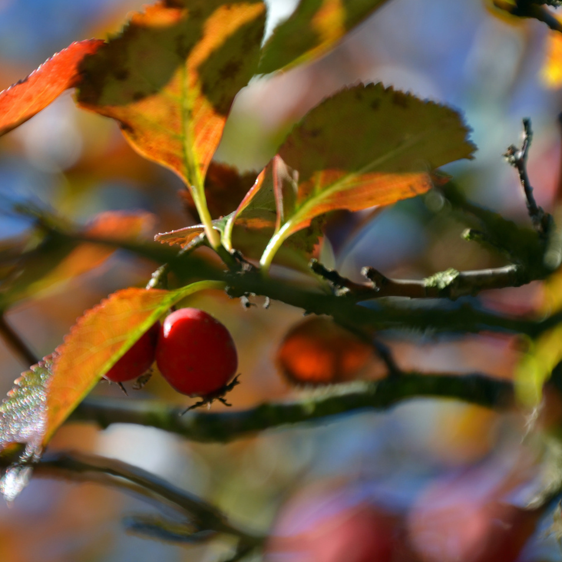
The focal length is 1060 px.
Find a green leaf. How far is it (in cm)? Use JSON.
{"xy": [178, 76], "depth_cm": 14.4}
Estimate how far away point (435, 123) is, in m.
0.139
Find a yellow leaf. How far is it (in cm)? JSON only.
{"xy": [75, 374], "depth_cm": 13.5}
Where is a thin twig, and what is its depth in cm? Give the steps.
Pixel: (153, 485)
Edge pixels: (44, 458), (263, 539)
Apparent span = √((263 - 44)² + (539 - 458)²) = 233 px
True span ≈ 3.9 cm
Distance from the camera = focal length × true span / apparent span = 1060 × 3.9 / 233 = 17.7 cm
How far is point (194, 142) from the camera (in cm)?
15.2
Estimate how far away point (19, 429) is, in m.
0.136
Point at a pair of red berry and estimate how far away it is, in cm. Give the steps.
Pixel: (183, 353)
Edge pixels: (110, 368), (235, 351)
Apparent span = √((235 - 110)² + (368 - 351)²) = 126 px
True span ≈ 1.9 cm
Distance from the camera = focal length × true span / apparent span = 1060 × 1.9 / 126 = 16.0 cm
